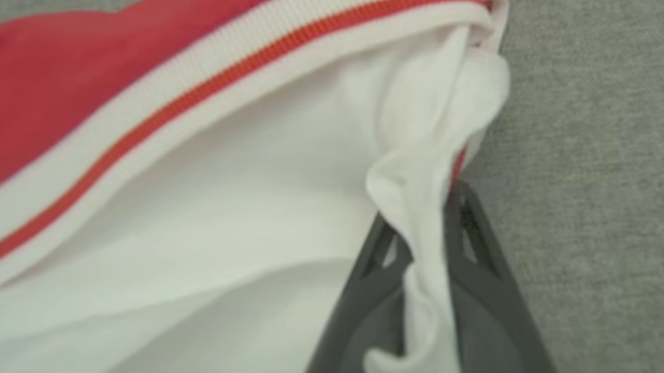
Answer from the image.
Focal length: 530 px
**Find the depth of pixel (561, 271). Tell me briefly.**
Roughly 9 cm from the viewpoint.

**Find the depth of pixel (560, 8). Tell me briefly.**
Roughly 12 cm from the viewpoint.

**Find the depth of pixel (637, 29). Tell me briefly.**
Roughly 11 cm from the viewpoint.

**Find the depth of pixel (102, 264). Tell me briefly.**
Roughly 11 cm from the viewpoint.

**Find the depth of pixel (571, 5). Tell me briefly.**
Roughly 12 cm from the viewpoint.

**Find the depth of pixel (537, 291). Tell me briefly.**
Roughly 9 cm from the viewpoint.

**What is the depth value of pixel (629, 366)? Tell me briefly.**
Depth: 9 cm.

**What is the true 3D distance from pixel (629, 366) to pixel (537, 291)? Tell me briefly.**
Around 2 cm.

